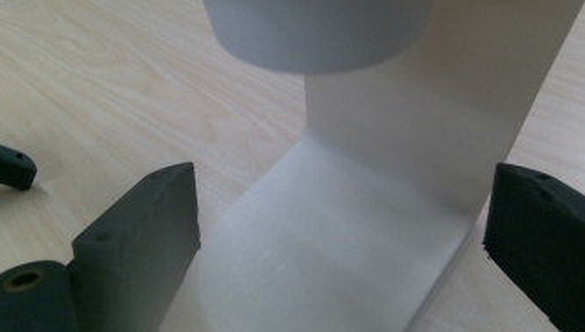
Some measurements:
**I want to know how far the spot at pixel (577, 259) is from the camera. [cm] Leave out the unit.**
6.6

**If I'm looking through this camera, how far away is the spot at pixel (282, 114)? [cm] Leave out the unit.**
25.7

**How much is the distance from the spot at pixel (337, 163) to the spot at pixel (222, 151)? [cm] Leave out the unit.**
7.6

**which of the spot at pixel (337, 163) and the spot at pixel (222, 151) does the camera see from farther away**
spot at pixel (222, 151)

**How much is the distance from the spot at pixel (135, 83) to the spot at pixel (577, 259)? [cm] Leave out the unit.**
30.1

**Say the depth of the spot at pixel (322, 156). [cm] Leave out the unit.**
21.0

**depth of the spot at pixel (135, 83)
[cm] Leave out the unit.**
29.8

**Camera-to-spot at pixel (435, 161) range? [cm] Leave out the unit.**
16.9

